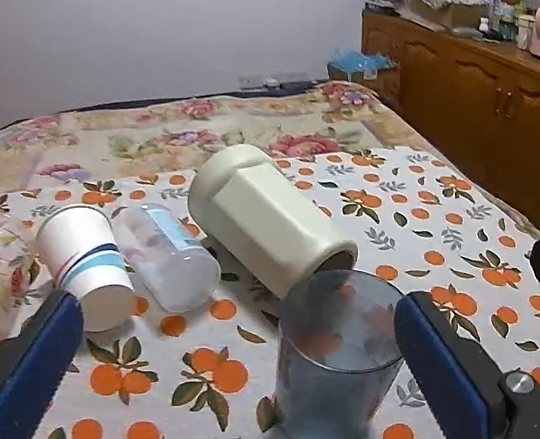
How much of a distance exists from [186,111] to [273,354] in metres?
1.249

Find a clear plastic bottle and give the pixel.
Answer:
[165,259]

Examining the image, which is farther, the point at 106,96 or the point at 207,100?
the point at 106,96

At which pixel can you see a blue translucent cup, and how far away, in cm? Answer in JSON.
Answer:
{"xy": [334, 364], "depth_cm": 17.0}

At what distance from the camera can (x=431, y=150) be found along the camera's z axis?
115.7cm

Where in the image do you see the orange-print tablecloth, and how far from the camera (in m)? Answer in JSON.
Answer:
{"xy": [176, 408], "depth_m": 0.247}

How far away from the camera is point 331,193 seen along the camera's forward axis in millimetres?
475

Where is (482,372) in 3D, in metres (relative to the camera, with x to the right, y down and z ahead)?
(0.047, 0.035, 0.079)

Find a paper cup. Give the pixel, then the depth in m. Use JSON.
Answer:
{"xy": [85, 263], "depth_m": 0.277}

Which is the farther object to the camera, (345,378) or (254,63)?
(254,63)

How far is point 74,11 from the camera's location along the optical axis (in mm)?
1770

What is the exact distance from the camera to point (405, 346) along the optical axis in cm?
11.4

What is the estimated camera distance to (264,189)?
0.325 meters

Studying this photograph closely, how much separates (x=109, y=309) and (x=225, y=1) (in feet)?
6.953

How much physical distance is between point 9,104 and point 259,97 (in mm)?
1481

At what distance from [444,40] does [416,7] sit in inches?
10.47

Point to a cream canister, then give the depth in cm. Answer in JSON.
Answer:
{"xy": [267, 222], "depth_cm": 30.8}

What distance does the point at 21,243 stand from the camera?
0.994 ft

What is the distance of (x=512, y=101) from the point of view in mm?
1372

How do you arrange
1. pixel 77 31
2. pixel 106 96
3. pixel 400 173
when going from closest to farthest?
pixel 400 173, pixel 77 31, pixel 106 96

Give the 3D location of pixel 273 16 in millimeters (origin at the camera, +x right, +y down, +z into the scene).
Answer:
(33, -1133, 2130)

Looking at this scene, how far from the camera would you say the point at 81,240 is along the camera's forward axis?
29.1cm
